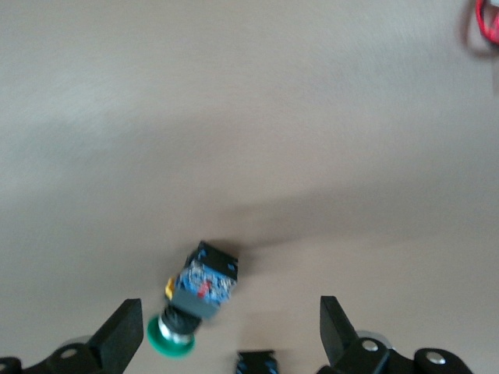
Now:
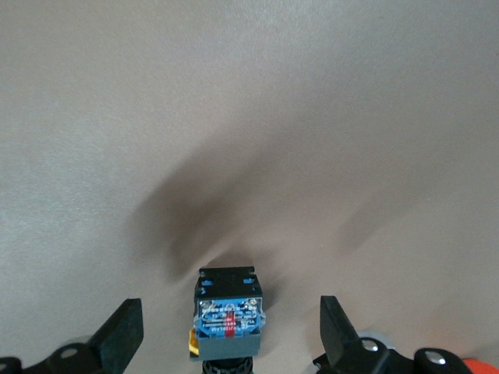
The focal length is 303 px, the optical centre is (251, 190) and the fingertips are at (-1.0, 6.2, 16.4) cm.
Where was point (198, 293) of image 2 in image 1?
[194, 255]
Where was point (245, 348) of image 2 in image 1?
[205, 311]
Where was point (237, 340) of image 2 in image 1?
[203, 302]
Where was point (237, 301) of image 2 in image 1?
[218, 276]
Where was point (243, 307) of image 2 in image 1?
[220, 282]
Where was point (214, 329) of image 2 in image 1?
[193, 286]
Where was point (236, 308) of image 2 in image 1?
[215, 280]
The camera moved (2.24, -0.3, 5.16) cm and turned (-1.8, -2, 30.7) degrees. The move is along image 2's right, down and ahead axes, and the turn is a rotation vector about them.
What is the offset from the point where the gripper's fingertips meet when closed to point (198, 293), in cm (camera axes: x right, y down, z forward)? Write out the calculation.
Match in image 1: (194, 255)
Lens distortion: small
Corrected for the turn = (194, 255) rotated by (1.8, 2, -30.7) degrees = (243, 262)
Disparity in x = 243 - 198 = 45 px
Pixels from centre = 243 - 251 = -8 px
Depth = (focal length * move right - pixels from centre * move ahead) / disparity = (303 * 2.24 - (-8) * 5.16) / 45 = (678.72 - (-41.28)) / 45 = 720 / 45 = 16.0 cm
Right of the camera = (x - centre x) * depth / focal length = (198 - 251) * 16.0 / 303 = -2.8 cm
Down from the camera = (y - centre y) * depth / focal length = (293 - 190) * 16.0 / 303 = 5.4 cm
Offset = (right, down, depth) - fingertips = (-2.8, 5.4, 16.0) - (-1.0, 6.2, 16.4) = (-1.8, -0.8, -0.4) cm
Is that point where the fingertips would close? yes
